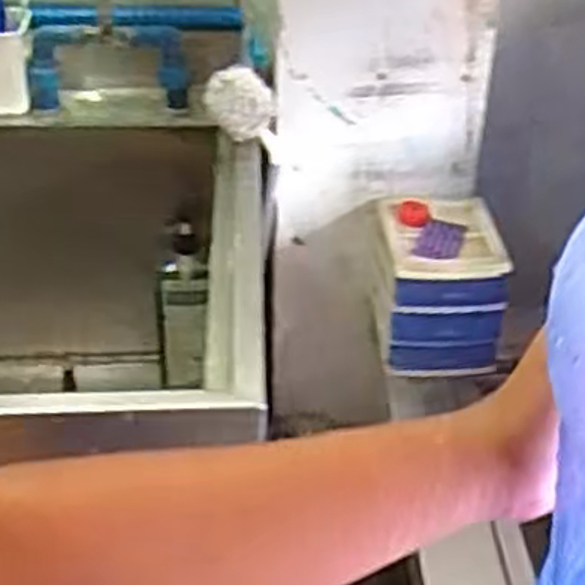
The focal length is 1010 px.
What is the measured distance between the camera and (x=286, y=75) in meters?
1.156

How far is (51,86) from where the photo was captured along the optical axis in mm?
1230

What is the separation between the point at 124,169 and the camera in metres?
1.289

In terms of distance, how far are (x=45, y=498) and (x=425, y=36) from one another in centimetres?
83.9

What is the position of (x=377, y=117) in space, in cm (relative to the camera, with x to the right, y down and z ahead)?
(10.0, -20.4, 116.7)

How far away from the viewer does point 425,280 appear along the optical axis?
1121 mm

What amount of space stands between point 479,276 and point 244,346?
34.5cm

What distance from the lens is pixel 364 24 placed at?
44.09 inches

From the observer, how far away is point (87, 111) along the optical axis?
1274mm

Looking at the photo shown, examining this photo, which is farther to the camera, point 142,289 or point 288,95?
point 142,289

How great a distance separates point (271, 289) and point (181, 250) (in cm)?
12.4

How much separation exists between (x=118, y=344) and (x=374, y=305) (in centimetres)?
38.4

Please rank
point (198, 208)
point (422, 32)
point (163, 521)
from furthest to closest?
point (198, 208) → point (422, 32) → point (163, 521)

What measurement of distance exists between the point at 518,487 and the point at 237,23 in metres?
0.983

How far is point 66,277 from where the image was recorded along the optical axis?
1.386 m

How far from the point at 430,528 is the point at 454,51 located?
79.8cm

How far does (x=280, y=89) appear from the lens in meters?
1.162

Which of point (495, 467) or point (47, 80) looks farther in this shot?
point (47, 80)

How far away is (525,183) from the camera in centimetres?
138.6

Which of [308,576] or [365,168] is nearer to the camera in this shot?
[308,576]

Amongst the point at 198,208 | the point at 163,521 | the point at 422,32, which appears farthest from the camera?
the point at 198,208

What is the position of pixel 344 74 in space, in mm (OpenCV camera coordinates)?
(60, -251, 1147)

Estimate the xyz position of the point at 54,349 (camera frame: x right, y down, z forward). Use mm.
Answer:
(-335, 79, 1452)
